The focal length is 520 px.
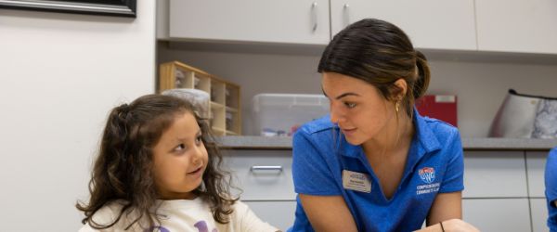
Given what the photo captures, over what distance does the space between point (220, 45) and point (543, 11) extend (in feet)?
5.31

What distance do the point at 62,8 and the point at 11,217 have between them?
71cm

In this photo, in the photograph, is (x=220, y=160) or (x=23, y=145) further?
(x=23, y=145)

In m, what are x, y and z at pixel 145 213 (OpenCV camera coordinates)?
(-0.28, 0.21, 1.09)

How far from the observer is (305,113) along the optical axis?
2447 mm

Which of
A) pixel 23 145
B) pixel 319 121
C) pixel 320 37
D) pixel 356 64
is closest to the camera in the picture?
pixel 356 64

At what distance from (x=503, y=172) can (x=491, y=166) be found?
0.06 metres

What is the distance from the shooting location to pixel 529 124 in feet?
8.10

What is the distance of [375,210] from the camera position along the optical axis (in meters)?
1.17

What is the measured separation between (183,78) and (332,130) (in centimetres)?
113

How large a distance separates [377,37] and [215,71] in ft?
5.35

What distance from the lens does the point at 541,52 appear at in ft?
8.44

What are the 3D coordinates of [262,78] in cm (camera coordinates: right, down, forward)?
(-8, -19, 264)

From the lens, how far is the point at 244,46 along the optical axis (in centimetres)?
250

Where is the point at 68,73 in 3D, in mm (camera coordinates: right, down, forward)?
(-714, -143, 1754)

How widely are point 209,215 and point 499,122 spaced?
199 cm

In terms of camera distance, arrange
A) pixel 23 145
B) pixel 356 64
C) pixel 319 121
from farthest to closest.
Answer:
pixel 23 145 > pixel 319 121 > pixel 356 64

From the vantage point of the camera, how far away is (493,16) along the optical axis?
2.54 m

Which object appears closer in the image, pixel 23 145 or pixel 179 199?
pixel 179 199

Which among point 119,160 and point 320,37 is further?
point 320,37

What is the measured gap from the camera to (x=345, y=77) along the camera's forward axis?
1.05 meters

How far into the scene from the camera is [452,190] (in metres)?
1.19

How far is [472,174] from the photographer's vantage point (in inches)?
86.7
